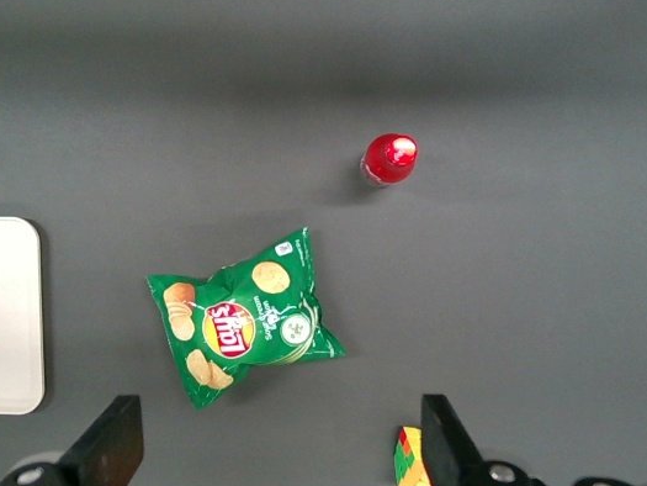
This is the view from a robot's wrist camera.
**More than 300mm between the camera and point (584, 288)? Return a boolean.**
true

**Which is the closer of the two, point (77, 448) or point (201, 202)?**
point (77, 448)

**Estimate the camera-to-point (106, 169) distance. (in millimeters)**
roughly 583mm

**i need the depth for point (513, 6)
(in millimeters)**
roughly 578mm

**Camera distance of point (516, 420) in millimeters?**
roughly 615mm

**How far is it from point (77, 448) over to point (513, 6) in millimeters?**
roughly 631mm

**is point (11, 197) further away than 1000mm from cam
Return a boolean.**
false

